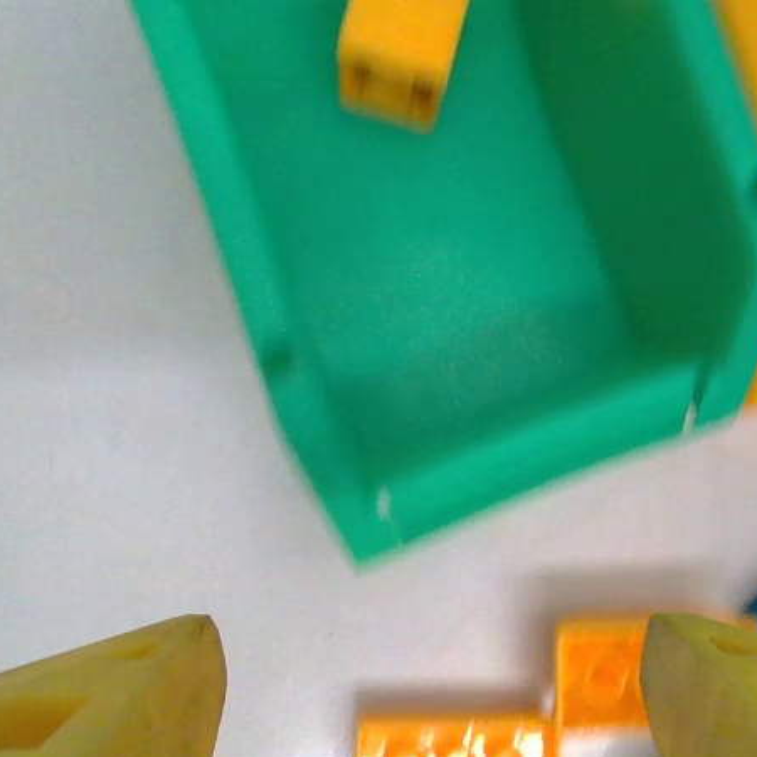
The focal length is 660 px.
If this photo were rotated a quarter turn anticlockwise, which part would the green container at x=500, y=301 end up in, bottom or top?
top

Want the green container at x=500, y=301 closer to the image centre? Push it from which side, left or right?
right

